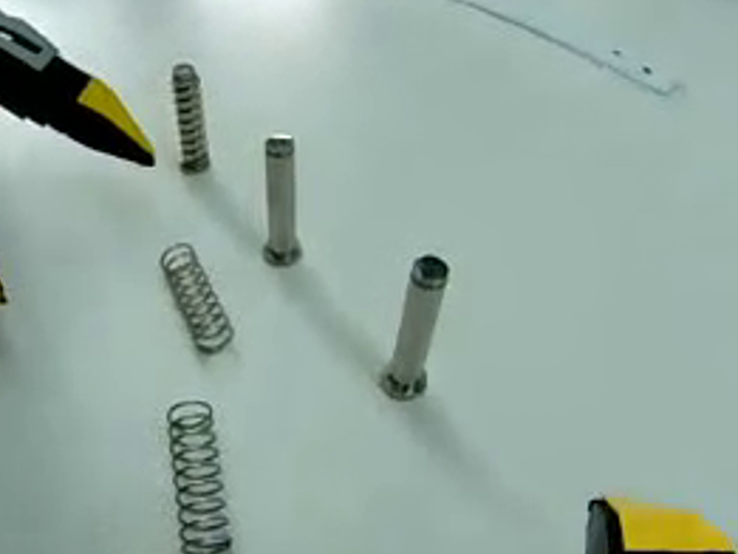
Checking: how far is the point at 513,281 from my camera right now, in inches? I'd estimate 10.5 in.
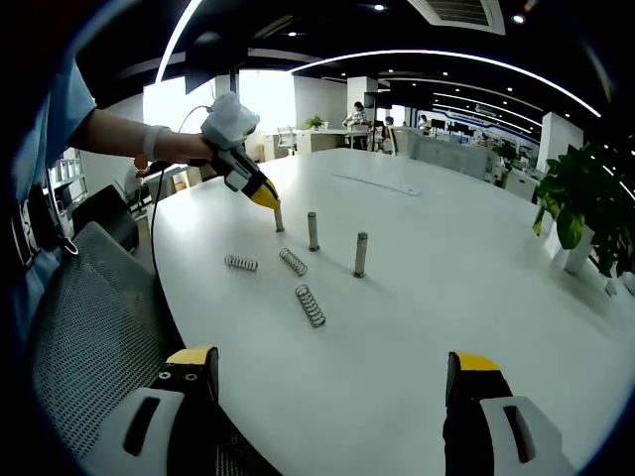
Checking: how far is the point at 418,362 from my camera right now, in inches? I'd estimate 6.3 in.
